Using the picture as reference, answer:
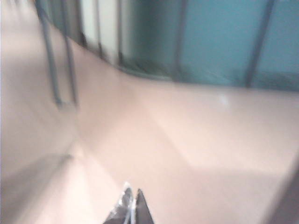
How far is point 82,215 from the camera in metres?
1.06

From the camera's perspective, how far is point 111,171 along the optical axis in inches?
52.35

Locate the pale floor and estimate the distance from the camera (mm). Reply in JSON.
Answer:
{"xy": [177, 149], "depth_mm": 1555}

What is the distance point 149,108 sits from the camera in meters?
2.07

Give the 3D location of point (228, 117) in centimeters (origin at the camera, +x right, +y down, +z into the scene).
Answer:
(70.6, 4.5, 200.8)

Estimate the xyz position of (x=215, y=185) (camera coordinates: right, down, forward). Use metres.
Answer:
(0.376, 0.439, 1.288)

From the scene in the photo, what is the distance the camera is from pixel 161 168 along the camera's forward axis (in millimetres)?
1378

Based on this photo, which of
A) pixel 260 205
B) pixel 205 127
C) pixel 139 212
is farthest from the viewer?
pixel 205 127

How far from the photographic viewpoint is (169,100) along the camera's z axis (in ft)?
7.37

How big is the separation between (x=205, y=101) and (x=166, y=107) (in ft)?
1.52

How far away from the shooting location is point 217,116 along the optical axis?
2.00m

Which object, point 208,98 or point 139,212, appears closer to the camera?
point 139,212

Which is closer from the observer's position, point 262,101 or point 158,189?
point 158,189

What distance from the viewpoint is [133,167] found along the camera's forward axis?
1372mm

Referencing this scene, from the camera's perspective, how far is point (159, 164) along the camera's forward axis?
1.41m

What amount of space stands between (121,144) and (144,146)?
170mm

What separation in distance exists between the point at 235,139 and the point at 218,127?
0.19m

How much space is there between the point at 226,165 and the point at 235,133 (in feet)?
1.40
